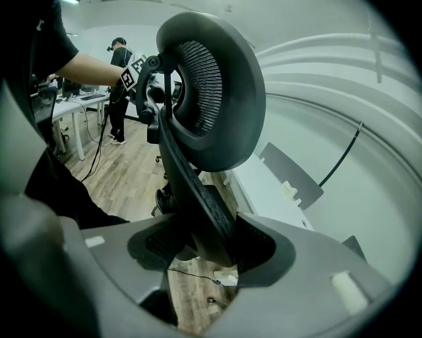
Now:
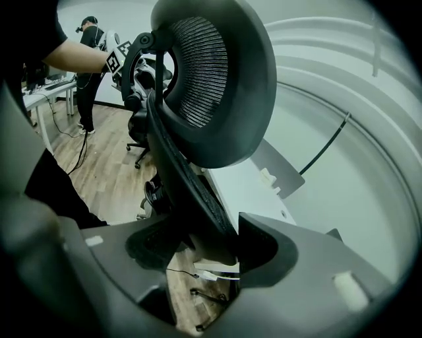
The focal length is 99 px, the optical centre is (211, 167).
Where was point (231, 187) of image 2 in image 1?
[258, 196]
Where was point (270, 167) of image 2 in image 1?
[291, 180]
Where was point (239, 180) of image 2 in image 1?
[264, 191]
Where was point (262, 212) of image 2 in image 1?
[285, 220]
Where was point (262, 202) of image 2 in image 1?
[285, 211]
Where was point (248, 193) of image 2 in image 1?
[272, 203]
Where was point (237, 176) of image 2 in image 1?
[262, 188]
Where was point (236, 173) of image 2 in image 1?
[261, 185]
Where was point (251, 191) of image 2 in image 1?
[275, 201]
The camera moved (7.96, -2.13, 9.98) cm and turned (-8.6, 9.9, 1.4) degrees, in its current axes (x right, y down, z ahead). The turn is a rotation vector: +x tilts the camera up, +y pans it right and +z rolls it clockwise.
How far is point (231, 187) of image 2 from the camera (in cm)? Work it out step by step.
Same point in image 1: (258, 196)
Lens distortion: small
Corrected for the turn = (258, 196) rotated by (8.6, -9.9, -1.4) degrees = (238, 178)
Disparity in y = 178 - 187 = -9 px, too small to triangulate
Depth by eye ≈ 51.9 cm
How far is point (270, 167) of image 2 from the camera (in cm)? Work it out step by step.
Same point in image 1: (291, 180)
Lens distortion: too large to triangulate
Depth by eye ≈ 78.0 cm
